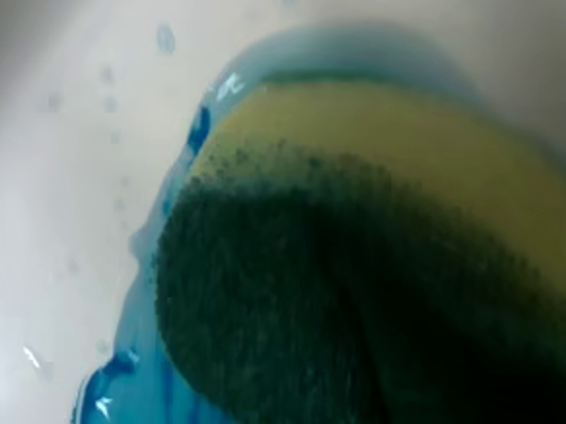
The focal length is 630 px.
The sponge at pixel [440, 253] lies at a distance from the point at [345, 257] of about 12mm.
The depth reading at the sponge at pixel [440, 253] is 79mm.
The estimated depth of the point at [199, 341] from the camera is 88mm.
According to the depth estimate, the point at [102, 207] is 88mm from the camera.
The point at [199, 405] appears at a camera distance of 92mm.
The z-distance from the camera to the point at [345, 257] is 81mm.
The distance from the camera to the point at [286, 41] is 82mm.
